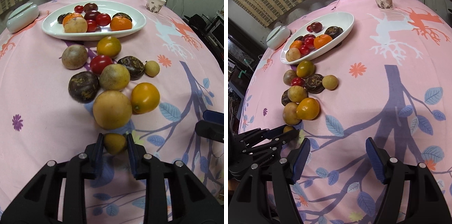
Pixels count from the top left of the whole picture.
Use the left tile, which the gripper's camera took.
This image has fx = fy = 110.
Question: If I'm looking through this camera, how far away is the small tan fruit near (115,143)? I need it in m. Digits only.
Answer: 0.109

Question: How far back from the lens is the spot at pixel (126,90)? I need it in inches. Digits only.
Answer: 5.9

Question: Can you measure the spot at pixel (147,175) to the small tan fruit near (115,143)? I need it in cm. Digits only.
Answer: 5.1

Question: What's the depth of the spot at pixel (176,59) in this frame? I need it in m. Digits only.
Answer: 0.186

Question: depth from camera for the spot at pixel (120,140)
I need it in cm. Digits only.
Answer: 11.0

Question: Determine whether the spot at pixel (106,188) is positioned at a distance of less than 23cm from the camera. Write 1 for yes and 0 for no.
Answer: 1

